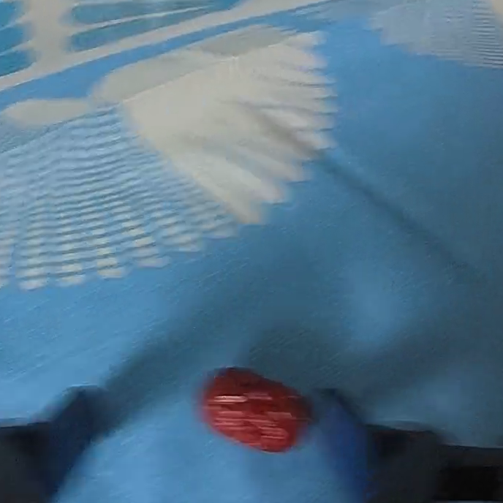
the red fruit estimated length: 3.1 centimetres
the red fruit aperture needed: 2.0 centimetres
